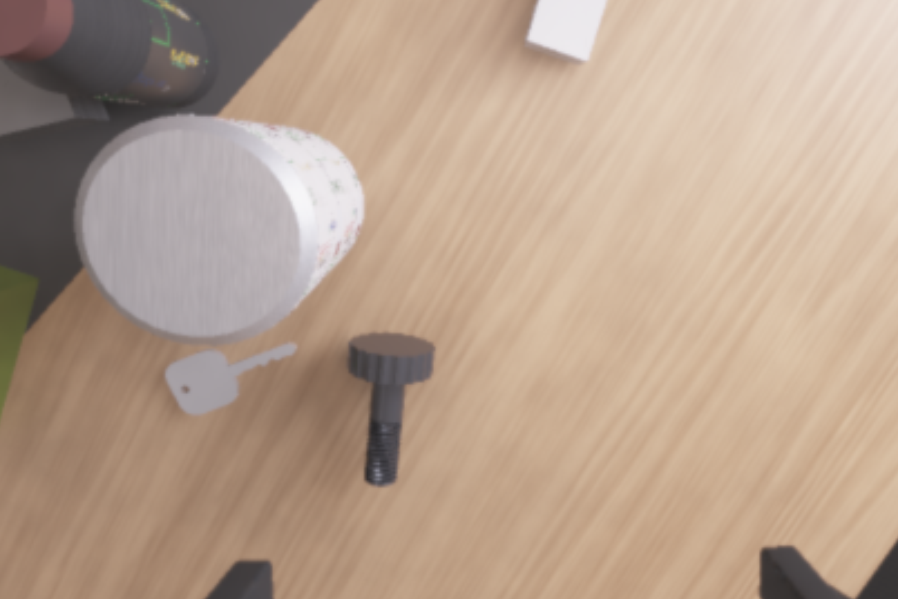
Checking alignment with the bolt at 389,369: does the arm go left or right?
From what I can see, left.
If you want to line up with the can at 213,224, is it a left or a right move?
Going by the photo, left.
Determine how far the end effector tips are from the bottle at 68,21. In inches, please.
Something like 7.5 inches.
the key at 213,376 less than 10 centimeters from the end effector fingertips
No
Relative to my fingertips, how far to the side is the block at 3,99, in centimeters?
It's 19.5 centimeters to the left.
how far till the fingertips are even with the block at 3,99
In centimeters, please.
About 13.3 centimeters.
